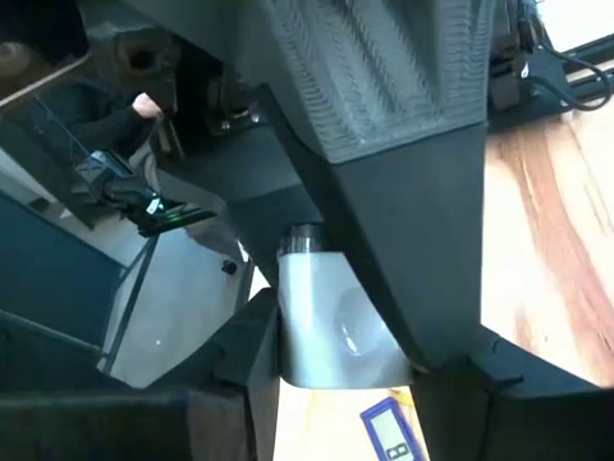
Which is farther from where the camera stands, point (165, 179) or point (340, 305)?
point (165, 179)

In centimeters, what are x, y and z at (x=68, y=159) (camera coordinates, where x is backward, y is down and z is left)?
(-68.3, -11.8, 39.6)

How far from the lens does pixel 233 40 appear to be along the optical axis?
0.197 feet

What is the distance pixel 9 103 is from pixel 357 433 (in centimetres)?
38.4

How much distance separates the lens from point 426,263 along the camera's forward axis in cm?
6.6

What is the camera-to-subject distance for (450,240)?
6.7 cm

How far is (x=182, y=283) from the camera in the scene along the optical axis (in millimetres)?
2081

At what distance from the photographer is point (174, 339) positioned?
6.174ft

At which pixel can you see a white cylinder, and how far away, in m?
(319, 314), 0.087 m

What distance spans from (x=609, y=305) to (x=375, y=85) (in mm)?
379

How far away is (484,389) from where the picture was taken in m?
0.06

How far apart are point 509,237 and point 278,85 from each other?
41.6 cm

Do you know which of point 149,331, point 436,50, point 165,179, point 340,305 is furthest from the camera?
point 149,331

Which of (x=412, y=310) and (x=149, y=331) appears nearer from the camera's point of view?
(x=412, y=310)

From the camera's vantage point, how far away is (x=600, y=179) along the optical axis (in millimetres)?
403

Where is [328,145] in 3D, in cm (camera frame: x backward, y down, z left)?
(-5.9, -1.2, -0.3)

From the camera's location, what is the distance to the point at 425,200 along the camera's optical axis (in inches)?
2.54

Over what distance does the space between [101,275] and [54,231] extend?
321 millimetres
